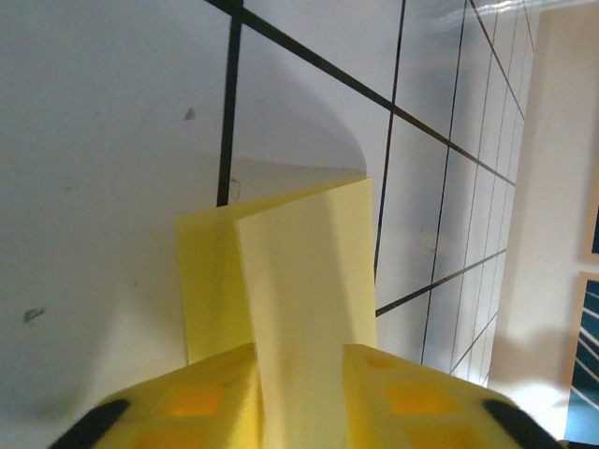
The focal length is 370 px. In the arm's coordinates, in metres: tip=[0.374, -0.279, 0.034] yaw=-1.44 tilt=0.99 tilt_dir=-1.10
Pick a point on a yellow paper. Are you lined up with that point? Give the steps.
Yellow paper: at (304, 248)
Where the gripper would land if it went straight down: (291, 357)
Error right in the picture ~ 0.011 m
Error up in the picture ~ 0.026 m
Picture right, in the arm's axes = (cos(yaw), sin(yaw)) = (cos(-1.44), sin(-1.44)) = (0.130, -0.991)
Picture up, in the arm's axes = (-sin(yaw), cos(yaw)) = (0.991, 0.130)
Move = error right * picture right + error up * picture up = 0.011 * (0.130, -0.991) + 0.026 * (0.991, 0.130) = (0.027, -0.008) m
Target = tip + move = (0.374, -0.279) + (0.027, -0.008) = (0.401, -0.287) m
Length of the move = sqrt(0.027**2 + (-0.008)**2) = 0.028 m
Lined up (within 0.02 m)? 0.028 >= 0.02, so no
